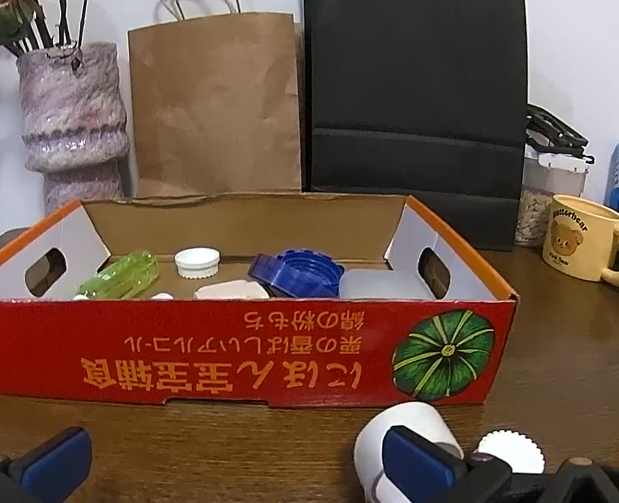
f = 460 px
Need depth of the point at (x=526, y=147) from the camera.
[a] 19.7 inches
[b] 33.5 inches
a

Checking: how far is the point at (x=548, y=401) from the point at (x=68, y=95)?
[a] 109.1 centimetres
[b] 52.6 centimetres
b

